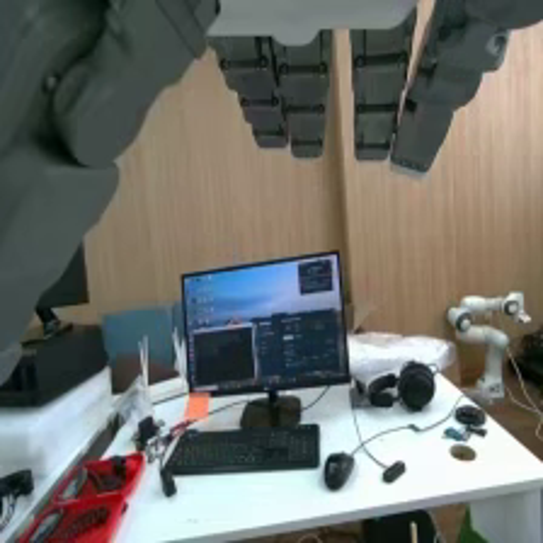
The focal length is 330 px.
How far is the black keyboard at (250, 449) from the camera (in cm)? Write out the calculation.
Actual size ≈ 45.4 cm
Edges: (169, 454), (319, 446)
Size in pixels = √((319 − 169)² + (454 − 446)²) = 150 px
Depth = focal length × actual size ÷ size in pixels = 330 × 45.4 ÷ 150 = 99.9 cm
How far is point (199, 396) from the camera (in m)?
1.14
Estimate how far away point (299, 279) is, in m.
1.11
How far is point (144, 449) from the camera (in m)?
1.06
